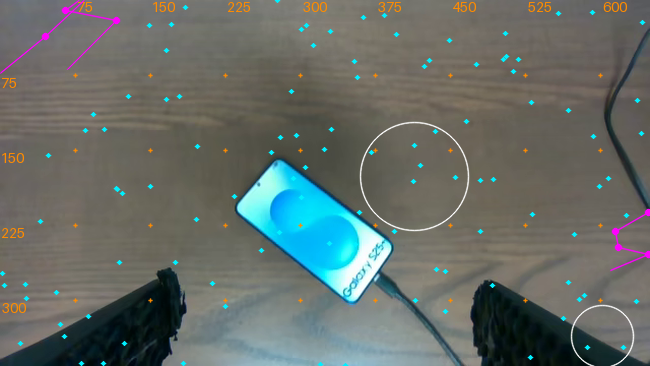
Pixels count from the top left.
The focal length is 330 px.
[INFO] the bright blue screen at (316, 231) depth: 33.7 cm
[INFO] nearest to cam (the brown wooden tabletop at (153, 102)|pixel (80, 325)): pixel (80, 325)
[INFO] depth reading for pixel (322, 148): 37.2 cm
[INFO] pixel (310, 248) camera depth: 33.2 cm
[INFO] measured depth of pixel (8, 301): 31.2 cm
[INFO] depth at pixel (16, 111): 36.4 cm
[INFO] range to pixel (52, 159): 35.1 cm
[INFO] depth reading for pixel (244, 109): 38.0 cm
